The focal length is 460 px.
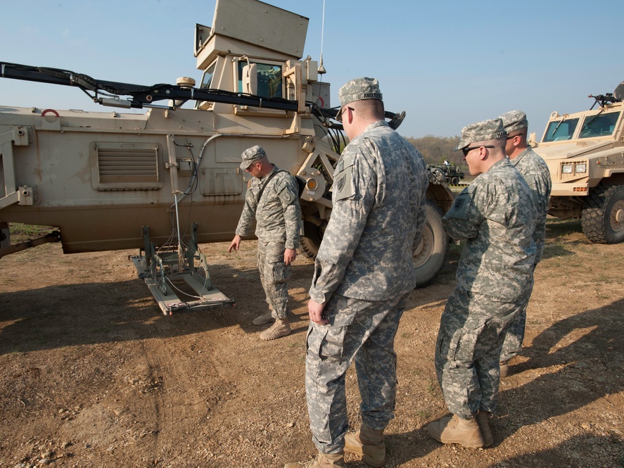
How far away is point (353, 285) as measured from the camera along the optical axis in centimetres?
213

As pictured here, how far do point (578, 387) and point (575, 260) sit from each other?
421cm

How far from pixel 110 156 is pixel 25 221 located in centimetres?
97

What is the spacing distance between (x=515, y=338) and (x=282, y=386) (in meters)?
1.72

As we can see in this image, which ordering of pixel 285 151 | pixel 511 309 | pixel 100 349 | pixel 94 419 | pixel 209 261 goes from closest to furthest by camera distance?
1. pixel 511 309
2. pixel 94 419
3. pixel 100 349
4. pixel 285 151
5. pixel 209 261

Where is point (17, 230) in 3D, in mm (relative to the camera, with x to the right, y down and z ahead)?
(-6543, -80, 10116)

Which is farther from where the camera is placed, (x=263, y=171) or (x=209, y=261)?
(x=209, y=261)

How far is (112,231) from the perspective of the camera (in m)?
4.66

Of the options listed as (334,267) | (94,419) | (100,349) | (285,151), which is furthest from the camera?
(285,151)

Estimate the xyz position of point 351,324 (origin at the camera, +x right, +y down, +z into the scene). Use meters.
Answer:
(0.18, 0.43, 2.16)

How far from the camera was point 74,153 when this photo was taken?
13.9ft

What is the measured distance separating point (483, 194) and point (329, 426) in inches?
55.6

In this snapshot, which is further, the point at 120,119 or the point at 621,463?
the point at 120,119

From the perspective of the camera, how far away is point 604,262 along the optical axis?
6.69 m

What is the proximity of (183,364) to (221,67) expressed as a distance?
3.47m

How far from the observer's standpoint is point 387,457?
8.21 feet

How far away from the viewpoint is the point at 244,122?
5.02 m

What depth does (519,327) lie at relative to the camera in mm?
3370

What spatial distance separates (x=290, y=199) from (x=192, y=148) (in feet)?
4.33

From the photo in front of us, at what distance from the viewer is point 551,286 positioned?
5526 millimetres

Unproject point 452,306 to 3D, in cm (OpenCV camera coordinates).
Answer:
(80, 41, 262)

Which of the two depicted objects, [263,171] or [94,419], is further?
[263,171]

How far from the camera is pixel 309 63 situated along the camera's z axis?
5336 millimetres
